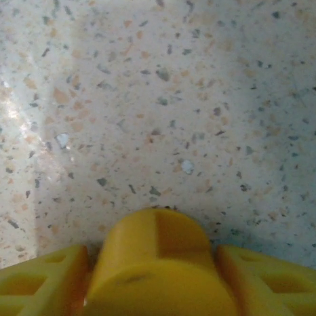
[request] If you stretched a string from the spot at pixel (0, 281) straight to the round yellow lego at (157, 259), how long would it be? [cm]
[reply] They're about 4.0cm apart.
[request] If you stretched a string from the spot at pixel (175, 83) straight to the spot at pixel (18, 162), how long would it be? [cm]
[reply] They're about 5.7cm apart.
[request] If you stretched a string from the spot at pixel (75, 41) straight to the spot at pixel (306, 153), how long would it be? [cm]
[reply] They're about 8.1cm apart.
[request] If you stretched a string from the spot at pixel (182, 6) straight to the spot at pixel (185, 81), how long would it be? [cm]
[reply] They're about 2.2cm apart.
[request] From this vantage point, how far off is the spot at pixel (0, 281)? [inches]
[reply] Looks like 2.6in.
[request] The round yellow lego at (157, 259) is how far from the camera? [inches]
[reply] Maybe 2.5in.
